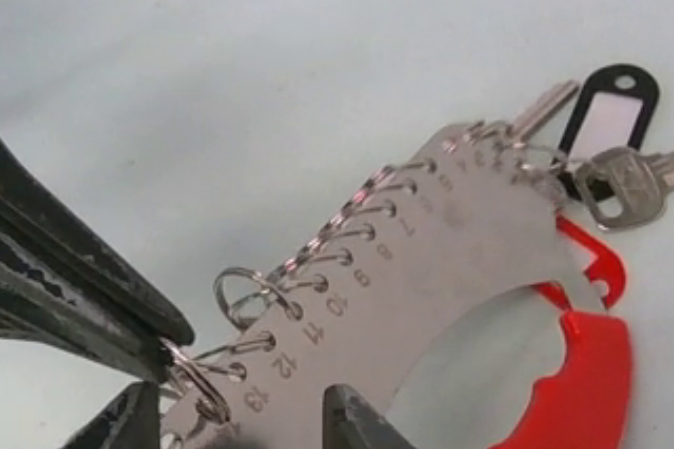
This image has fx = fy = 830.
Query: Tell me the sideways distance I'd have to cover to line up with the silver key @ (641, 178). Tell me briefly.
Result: Roughly 4.5 inches right for the silver key @ (641, 178).
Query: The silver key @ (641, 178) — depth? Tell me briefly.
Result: Estimated at 9.3 inches.
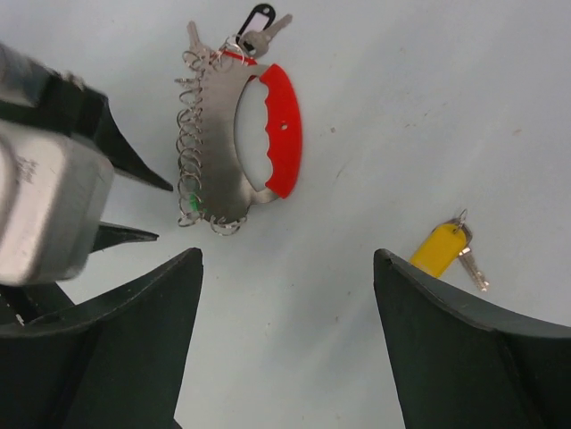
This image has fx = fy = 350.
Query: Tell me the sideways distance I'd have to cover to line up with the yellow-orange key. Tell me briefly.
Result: Roughly 4.3 inches right for the yellow-orange key.
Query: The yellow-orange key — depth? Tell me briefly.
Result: Estimated at 9.3 inches.
